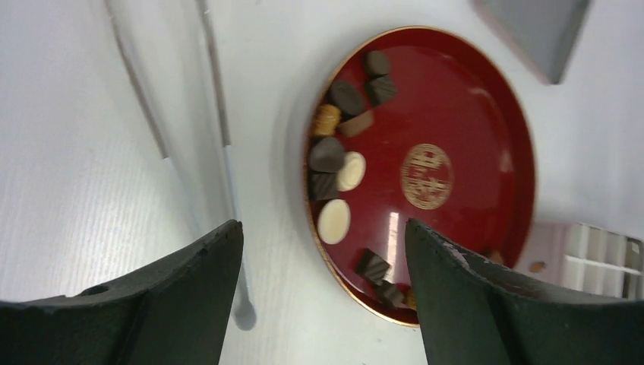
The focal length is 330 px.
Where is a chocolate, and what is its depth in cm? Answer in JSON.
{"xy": [345, 96], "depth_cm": 29.6}
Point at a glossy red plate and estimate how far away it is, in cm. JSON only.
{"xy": [443, 146], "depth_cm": 36.5}
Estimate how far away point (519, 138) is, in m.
0.398
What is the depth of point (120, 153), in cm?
23.9
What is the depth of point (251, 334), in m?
0.277
